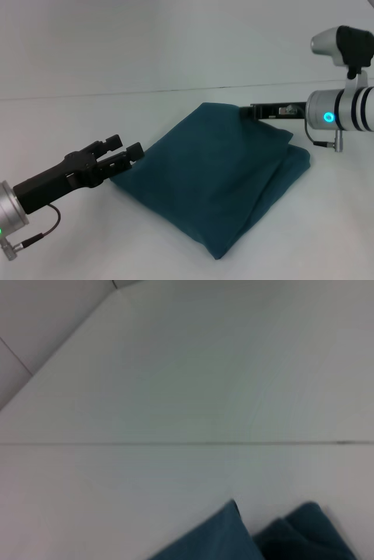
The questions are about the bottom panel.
Input: between point (17,313) and the shirt near (215,536) which is further from camera
Output: point (17,313)
Input: What's the front-to-back distance from point (300,502) to point (123,311), relative to the camera? Answer in centimetres.
Output: about 59.8 cm
Input: What is the distance between point (300,502) and the shirt near (215,536), measured point to point? Answer in centimetres.
Output: about 7.8 cm
Input: How far does point (331,367) lie from the point of view of this shot? Answer in centimetres.
Output: about 40.9 cm
Input: I'd like to know which is nearer the camera: point (326,392) or point (324,513).
Output: point (324,513)
Input: What depth does the camera see point (240,362) at? Answer in centimetres.
Output: about 49.9 cm
Input: how far between point (324,513) and point (326,392)
Answer in centimetres.
Output: about 14.8 cm
